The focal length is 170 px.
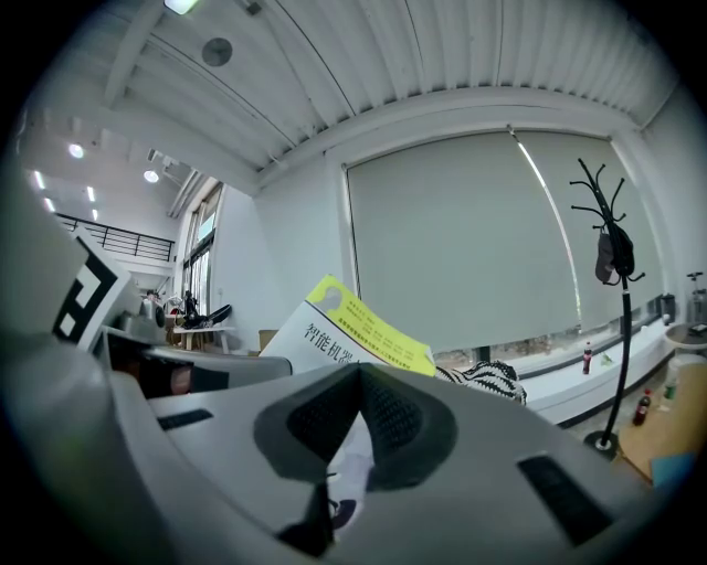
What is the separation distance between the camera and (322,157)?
1471 mm

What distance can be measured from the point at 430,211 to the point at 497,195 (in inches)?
22.11

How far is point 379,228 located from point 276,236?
3.383 ft

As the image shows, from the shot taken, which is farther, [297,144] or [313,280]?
[297,144]

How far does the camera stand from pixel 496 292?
3.171ft

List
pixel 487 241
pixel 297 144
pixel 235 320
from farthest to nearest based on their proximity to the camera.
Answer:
1. pixel 235 320
2. pixel 297 144
3. pixel 487 241

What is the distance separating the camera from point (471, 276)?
1047 millimetres

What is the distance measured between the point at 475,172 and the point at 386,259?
1.055m

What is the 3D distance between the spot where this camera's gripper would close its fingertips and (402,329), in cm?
118.7

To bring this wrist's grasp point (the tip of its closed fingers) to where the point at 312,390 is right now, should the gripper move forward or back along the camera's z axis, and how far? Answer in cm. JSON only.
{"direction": "back", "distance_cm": 4.4}

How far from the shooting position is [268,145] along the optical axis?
1.424 metres

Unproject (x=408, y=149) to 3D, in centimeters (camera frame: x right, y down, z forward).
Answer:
(45.3, -124.9, 129.7)

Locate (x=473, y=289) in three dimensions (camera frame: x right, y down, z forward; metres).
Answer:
(0.788, 0.051, 1.035)

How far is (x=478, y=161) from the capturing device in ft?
3.428

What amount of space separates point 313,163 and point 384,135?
2.543 ft

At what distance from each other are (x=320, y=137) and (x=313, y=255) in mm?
1263

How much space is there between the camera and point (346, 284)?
1.231 meters

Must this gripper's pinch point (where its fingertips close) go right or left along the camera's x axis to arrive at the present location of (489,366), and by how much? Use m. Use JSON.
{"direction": "right", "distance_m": 0.596}

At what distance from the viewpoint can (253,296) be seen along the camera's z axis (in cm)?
162.7

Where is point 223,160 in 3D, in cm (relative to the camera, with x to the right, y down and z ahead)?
(-152.1, -136.3, 131.0)

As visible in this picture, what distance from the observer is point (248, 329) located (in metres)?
1.620

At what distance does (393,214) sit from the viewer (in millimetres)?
1311

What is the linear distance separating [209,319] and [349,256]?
65.16 inches

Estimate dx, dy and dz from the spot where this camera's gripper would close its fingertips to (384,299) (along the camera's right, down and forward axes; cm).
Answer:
(20.2, 8.2, 117.8)

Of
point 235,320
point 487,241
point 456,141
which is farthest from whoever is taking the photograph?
point 235,320

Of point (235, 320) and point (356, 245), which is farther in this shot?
point (235, 320)

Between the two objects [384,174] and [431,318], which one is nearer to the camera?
[431,318]
